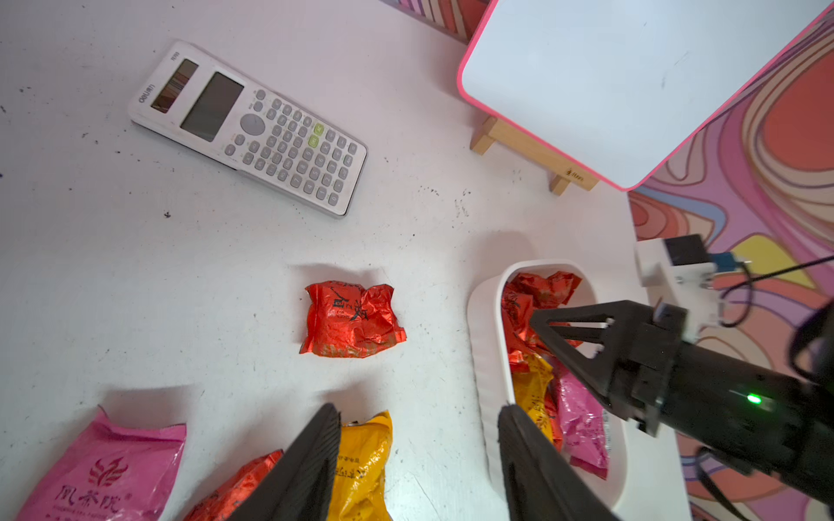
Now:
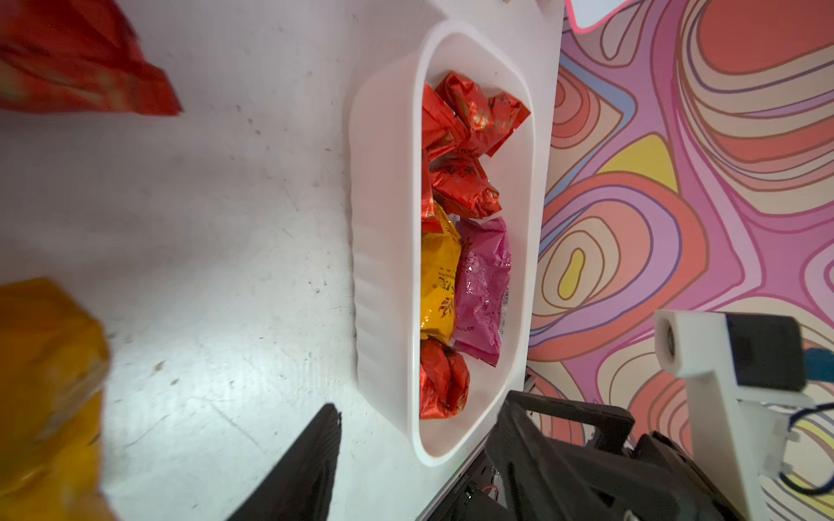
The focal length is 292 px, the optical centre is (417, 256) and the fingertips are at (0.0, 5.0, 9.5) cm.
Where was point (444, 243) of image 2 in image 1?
[533, 378]
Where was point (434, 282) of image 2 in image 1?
[529, 406]
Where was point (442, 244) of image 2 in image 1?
[532, 379]
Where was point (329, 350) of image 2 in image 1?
[470, 453]
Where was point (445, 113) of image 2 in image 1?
[521, 295]
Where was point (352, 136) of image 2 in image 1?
[469, 321]
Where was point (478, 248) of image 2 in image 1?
[566, 376]
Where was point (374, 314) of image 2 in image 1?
[494, 428]
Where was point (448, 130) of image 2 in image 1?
[527, 303]
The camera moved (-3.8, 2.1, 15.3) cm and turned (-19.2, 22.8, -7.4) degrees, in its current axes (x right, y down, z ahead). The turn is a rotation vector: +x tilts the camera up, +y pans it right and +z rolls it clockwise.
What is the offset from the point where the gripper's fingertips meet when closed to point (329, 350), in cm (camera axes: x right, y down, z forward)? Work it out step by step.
Match in image 1: (470, 453)
Lens distortion: small, but non-square pixels can throw off triangulation
Depth by eye ≈ 18.7 cm
Right of the camera ≈ -5.7 cm
Down from the camera ≈ 5.6 cm
From the fingertips = (right, down, depth) - fingertips = (-5.7, 5.6, 18.7) - (0.0, 5.0, 9.5) = (-5.7, 0.6, 9.2) cm
Between the fingers? no
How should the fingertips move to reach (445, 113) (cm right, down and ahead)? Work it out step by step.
Match in image 1: (521, 295)
Lens distortion: small, but non-square pixels can throw off triangulation
Depth by eye ≈ 18.9 cm
Right of the camera ≈ 1.8 cm
Down from the camera ≈ -8.7 cm
From the fingertips = (right, down, depth) - fingertips = (1.8, -8.7, 18.9) - (0.0, 5.0, 9.5) = (1.8, -13.7, 9.4) cm
Between the fingers? no
